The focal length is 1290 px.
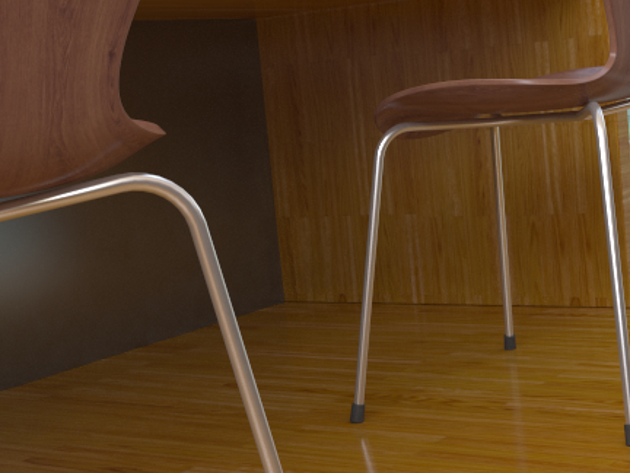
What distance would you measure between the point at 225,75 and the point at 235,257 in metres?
0.34

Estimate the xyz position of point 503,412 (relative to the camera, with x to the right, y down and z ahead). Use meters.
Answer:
(0.23, 0.21, 1.57)

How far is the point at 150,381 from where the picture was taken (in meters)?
1.95

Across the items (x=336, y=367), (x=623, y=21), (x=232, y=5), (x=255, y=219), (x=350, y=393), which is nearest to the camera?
(x=623, y=21)

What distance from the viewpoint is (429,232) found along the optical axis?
234cm

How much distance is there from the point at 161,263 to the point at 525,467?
108 cm

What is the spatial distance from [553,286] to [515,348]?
33cm

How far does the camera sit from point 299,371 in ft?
6.28

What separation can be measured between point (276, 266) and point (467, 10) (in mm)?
645

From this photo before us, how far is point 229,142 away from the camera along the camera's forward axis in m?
2.43

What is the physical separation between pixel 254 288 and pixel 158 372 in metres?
0.51

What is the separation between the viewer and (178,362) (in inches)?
81.5

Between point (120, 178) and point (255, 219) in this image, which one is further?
point (255, 219)

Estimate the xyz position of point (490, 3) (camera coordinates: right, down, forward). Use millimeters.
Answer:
(301, -399, 2200)

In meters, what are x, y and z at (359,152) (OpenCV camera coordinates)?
(0.08, -0.16, 2.40)

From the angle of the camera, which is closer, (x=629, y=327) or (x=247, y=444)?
(x=247, y=444)

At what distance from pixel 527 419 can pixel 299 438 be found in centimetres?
27

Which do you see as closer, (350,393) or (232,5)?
(350,393)

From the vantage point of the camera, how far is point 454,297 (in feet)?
7.64

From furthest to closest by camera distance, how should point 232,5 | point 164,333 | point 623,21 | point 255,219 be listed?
1. point 255,219
2. point 164,333
3. point 232,5
4. point 623,21

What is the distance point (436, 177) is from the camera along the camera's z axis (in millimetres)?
2313

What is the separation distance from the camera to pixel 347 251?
2454mm

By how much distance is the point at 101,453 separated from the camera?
5.16 feet
